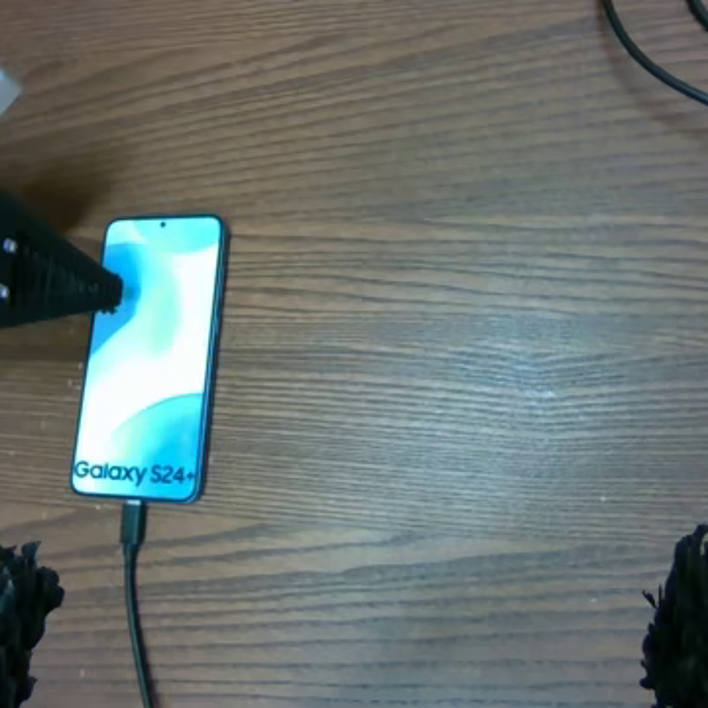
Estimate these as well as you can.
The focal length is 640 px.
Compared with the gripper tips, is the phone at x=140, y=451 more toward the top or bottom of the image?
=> top
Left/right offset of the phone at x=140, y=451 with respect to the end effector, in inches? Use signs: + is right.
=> -4.6
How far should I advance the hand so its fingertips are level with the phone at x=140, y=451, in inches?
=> 8.5
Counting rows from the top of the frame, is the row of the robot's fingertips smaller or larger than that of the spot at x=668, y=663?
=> smaller
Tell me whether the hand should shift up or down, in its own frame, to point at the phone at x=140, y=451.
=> down
